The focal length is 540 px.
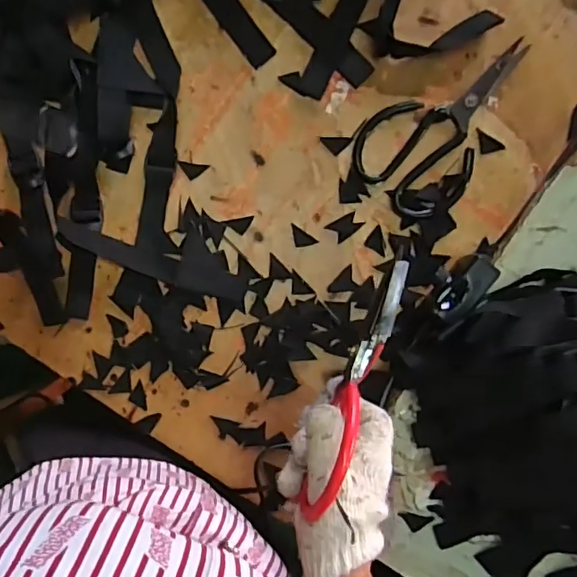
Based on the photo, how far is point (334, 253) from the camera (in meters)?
0.55

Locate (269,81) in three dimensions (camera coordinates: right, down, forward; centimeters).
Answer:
(-2.3, -19.6, 54.5)

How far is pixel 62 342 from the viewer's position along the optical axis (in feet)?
1.72

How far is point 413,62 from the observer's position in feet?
1.82

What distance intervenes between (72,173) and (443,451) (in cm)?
44.5

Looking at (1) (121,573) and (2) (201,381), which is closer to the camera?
(1) (121,573)

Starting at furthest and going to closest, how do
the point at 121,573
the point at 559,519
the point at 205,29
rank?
the point at 205,29 → the point at 559,519 → the point at 121,573

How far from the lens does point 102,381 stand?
526 mm

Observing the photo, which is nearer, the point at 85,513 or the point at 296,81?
the point at 85,513

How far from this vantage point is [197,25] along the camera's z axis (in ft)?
1.77

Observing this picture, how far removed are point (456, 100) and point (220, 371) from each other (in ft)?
1.12

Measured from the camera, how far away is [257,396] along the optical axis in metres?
0.54

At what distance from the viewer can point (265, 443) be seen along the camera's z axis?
0.54 metres

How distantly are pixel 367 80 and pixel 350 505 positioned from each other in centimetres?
39.1

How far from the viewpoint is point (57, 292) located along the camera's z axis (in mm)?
522

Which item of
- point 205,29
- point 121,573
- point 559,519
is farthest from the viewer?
point 205,29

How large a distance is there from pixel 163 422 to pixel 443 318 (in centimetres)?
28.9

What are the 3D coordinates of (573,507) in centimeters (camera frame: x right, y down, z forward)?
(23.8, 18.9, 47.7)

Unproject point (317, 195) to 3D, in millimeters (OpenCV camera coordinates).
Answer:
(24, -88, 550)

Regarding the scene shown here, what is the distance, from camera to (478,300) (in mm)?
509

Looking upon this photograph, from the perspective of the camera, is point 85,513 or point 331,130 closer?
point 85,513

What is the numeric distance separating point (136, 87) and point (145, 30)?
6.0cm

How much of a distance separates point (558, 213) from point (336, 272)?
21.1 centimetres
